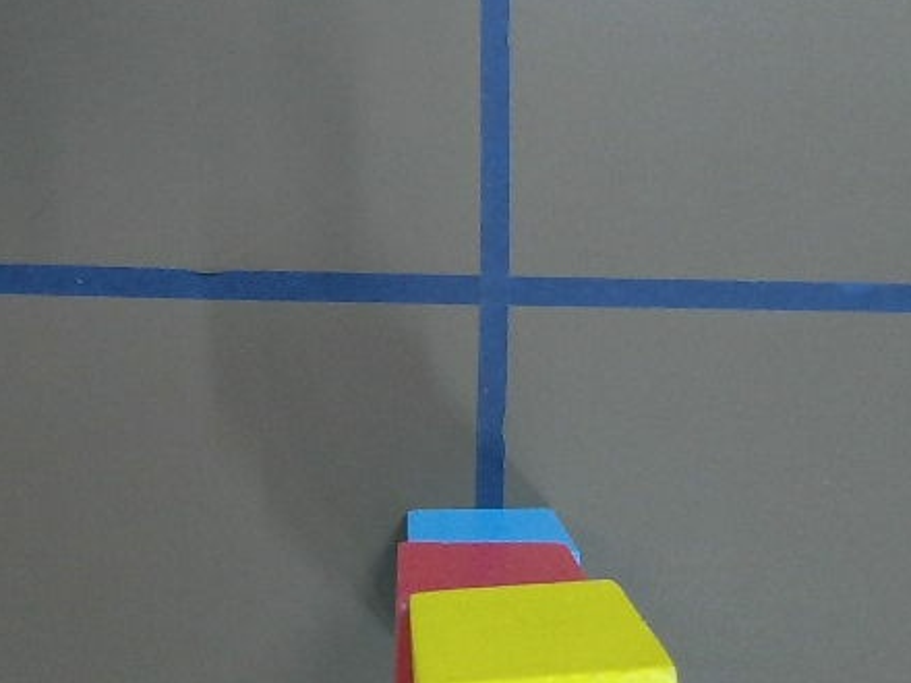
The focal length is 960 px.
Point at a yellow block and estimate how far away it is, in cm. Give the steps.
Location: (531, 665)
Edges: (415, 664), (671, 664)
Span in the image = 671 - 415 = 256 px
True span ≈ 5.0 cm
Depth = focal length · true span / span in the image = 960 · 5.0 / 256 = 18.8 cm
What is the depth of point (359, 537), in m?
0.32
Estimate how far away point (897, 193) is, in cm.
33.5
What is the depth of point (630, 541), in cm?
32.9
